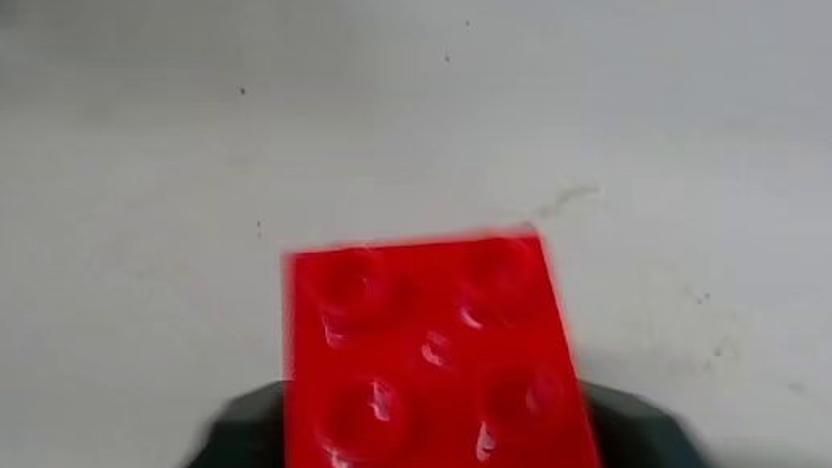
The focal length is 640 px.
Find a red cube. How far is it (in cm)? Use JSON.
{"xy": [441, 436], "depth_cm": 7.3}
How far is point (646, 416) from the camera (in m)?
0.083
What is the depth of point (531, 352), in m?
0.077
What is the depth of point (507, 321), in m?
0.079
